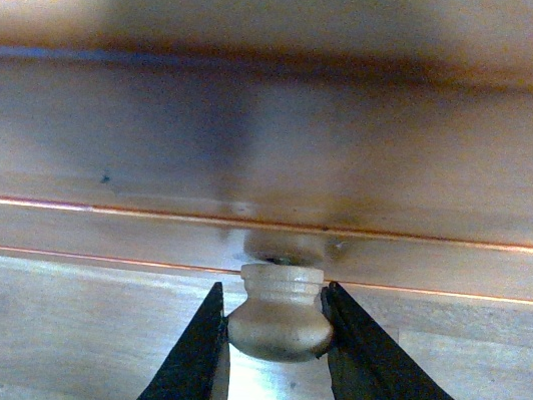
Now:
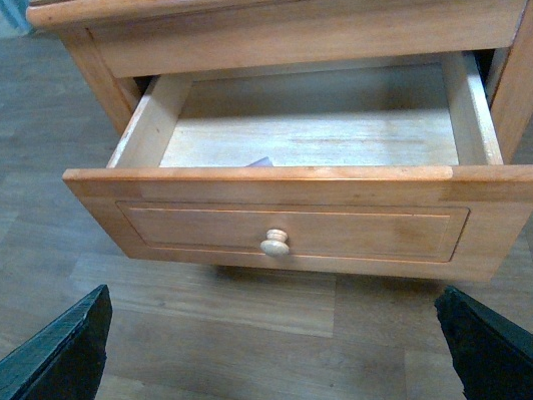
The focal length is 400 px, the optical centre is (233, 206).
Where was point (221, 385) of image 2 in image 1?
[126, 386]
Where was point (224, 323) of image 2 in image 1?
[129, 286]
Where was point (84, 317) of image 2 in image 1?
on the gripper
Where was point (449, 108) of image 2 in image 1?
out of view
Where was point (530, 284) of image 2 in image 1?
out of view
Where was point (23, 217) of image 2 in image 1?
out of view
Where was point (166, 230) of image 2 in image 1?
out of view
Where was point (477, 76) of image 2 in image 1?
out of view
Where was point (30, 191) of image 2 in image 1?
out of view
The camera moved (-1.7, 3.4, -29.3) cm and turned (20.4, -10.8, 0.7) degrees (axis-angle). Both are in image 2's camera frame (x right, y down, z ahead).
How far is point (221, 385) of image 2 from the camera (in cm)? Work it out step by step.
In image 1: (126, 386)
Lens distortion: small
With the camera's turn undone = (126, 386) rotated by (-20.4, 10.8, -0.7) degrees = (190, 590)
Shift in y = 590 - 385 = 205 px
Pixels from centre = 590 - 206 = 384 px
Depth = (focal length · move down - pixels from centre · move ahead) / shift = (400 · 3.4 - 384 · (-29.3)) / 205 = (1360 - (-11251.2)) / 205 = 12611.2 / 205 = 61.5 cm
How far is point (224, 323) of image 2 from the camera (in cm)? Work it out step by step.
In image 1: (129, 286)
Lens distortion: small
With the camera's turn undone = (129, 286) rotated by (-20.4, 10.8, -0.7) degrees = (200, 449)
Shift in y = 449 - 323 = 126 px
Pixels from centre = 449 - 206 = 243 px
Depth = (focal length · move down - pixels from centre · move ahead) / shift = (400 · 3.4 - 243 · (-29.3)) / 126 = (1360 - (-7119.9)) / 126 = 8479.9 / 126 = 67.3 cm
